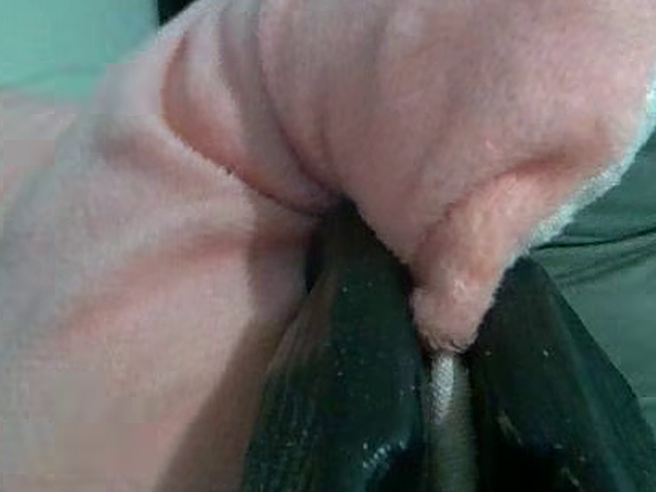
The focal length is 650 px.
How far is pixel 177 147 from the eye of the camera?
0.325 feet

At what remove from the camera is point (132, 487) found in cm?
8.1

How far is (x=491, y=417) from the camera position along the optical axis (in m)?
0.064

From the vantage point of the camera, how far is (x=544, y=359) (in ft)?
0.211

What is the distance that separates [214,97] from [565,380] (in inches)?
2.53

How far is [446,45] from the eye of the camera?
72 millimetres

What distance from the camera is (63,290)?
0.301 ft

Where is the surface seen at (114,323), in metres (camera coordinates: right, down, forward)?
(-0.028, 0.010, 0.089)

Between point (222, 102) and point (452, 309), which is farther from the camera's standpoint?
point (222, 102)

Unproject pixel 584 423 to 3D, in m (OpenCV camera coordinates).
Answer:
(0.023, 0.016, 0.060)

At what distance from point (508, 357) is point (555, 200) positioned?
17mm

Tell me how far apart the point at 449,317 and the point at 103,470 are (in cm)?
4.5

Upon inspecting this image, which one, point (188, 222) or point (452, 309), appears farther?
point (188, 222)

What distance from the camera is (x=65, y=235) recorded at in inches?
3.85

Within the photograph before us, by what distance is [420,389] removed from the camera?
0.065 m

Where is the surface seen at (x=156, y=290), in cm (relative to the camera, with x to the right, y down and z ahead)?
(-2.3, 0.6, 9.1)

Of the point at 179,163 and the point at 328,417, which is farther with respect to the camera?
the point at 179,163

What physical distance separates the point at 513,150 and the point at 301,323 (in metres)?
0.030

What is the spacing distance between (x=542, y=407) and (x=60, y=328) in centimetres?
6.2

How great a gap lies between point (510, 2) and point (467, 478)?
50 millimetres

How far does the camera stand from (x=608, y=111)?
0.064 metres
